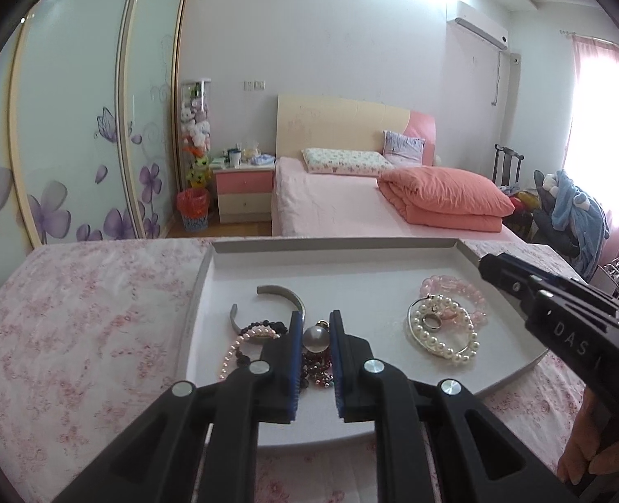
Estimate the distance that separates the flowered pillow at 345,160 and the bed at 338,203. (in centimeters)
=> 63.0 centimeters
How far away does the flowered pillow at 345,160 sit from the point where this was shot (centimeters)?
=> 172.3 centimeters
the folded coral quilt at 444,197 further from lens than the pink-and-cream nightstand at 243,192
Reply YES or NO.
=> NO
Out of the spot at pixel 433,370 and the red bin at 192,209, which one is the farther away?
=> the red bin at 192,209
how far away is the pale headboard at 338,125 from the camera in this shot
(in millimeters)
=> 1917 millimeters
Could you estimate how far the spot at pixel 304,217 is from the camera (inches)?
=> 43.8 inches
